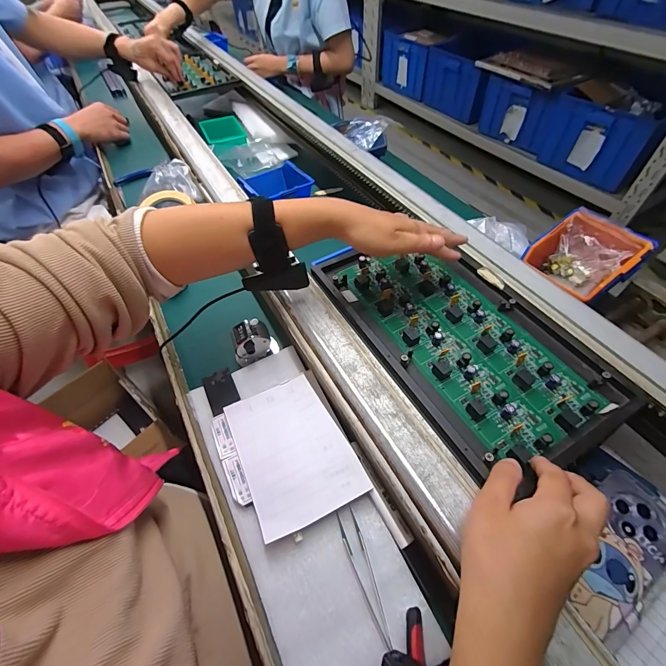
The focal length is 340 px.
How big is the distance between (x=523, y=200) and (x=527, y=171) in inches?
6.50

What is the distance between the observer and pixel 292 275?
1.215 ft

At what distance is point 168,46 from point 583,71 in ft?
6.468

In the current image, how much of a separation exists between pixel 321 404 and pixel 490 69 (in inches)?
96.67

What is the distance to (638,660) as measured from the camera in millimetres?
289

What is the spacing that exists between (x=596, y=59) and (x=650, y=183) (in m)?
0.673

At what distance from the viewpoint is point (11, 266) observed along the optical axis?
24.4 cm

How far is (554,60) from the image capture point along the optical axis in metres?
1.798

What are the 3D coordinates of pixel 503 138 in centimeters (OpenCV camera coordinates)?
(105.5, -120.3, 212.5)

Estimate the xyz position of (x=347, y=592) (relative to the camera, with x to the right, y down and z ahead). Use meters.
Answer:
(0.012, 0.215, 0.285)

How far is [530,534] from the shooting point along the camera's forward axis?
0.202m

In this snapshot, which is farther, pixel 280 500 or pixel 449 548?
pixel 280 500

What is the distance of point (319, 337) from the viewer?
374 mm

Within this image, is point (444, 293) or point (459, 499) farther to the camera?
point (444, 293)

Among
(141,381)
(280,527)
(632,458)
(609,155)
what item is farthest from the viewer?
(609,155)

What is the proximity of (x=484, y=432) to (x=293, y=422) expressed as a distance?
18.8cm

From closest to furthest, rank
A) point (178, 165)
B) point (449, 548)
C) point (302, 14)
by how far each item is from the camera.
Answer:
point (449, 548), point (178, 165), point (302, 14)

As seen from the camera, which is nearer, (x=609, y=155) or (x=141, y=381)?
(x=141, y=381)

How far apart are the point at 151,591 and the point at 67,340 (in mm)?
205

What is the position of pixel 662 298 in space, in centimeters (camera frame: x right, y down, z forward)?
(46.8, -4.9, 48.7)

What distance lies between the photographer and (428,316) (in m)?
0.406

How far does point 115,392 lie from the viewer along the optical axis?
1.148 meters

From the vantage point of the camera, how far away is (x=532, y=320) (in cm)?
39.6
